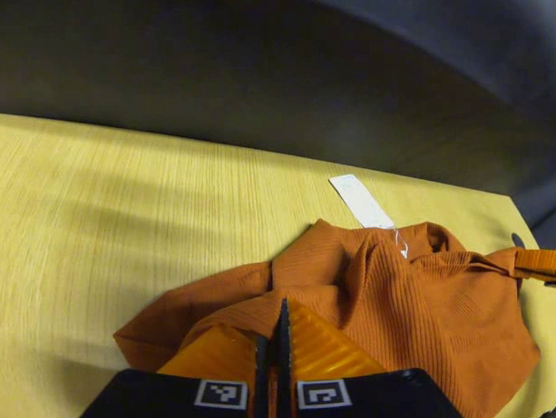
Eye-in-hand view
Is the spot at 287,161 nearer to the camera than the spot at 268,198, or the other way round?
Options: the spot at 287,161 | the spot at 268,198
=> the spot at 268,198
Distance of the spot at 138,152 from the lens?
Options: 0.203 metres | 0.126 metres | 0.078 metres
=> 0.203 metres
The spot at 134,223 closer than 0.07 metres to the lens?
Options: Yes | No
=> No
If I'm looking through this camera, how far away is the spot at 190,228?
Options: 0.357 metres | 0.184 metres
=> 0.184 metres
